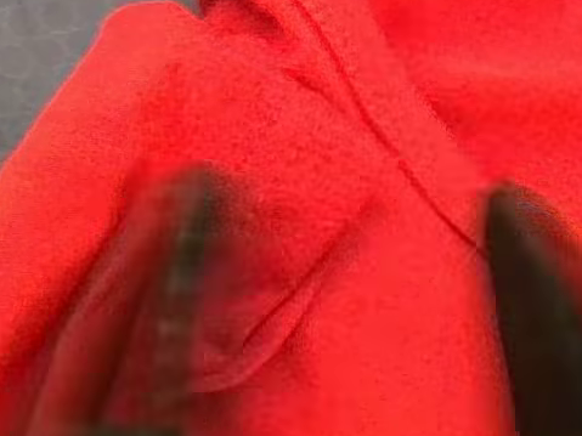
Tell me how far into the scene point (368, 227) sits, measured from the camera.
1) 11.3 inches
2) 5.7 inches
2) 5.7 inches
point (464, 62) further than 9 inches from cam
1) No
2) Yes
1) No
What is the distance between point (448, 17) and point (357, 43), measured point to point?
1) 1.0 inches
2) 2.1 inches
1) 1.0 inches
